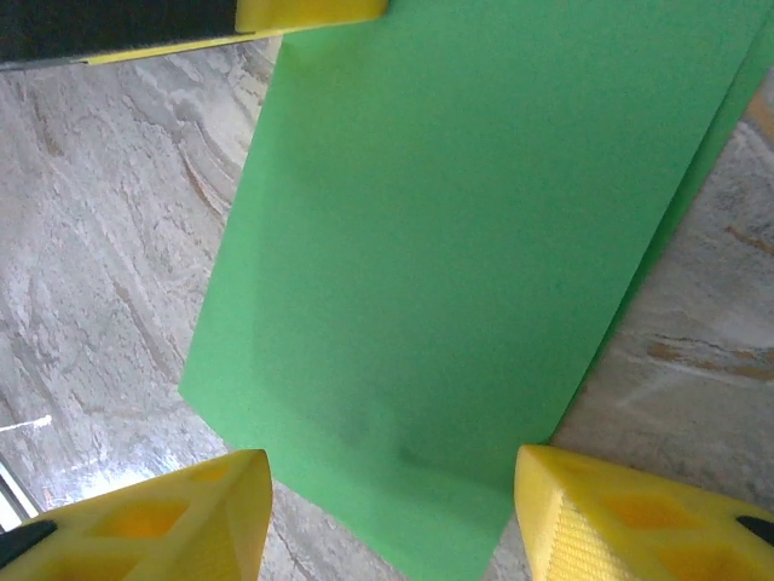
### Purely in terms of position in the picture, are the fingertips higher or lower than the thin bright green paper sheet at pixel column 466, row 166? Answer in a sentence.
The fingertips are lower in the picture.

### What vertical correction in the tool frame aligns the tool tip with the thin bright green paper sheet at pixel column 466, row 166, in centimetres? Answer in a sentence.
Nudge it 5.4 cm up.

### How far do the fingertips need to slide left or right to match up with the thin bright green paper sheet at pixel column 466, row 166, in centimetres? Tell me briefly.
Around 1.5 cm to the right.

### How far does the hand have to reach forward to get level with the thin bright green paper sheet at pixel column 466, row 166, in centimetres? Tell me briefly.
2.8 cm along the approach axis.

